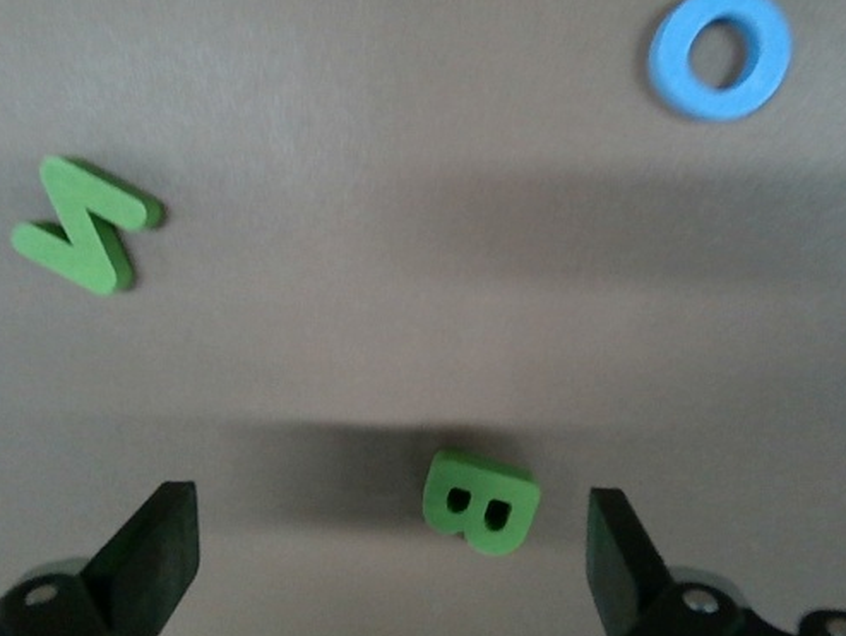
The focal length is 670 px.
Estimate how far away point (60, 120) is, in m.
0.18
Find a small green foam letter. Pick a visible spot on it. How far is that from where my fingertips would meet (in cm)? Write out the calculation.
Where the fingertips would meet: at (393, 519), depth ~ 16.4 cm
Small green foam letter: at (81, 247), depth ~ 17.9 cm
Forward = object depth - fingertip depth = 17.9 - 16.4 = 1.5 cm
Right of the fingertips ~ -8.6 cm
Down from the fingertips ~ -6.8 cm
Distance = sqrt(forward**2 + right**2 + down**2) = sqrt(1.5**2 + (-8.6)**2 + (-6.8)**2) = 11.1 cm
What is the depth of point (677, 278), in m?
0.18
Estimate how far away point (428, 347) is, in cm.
18.8
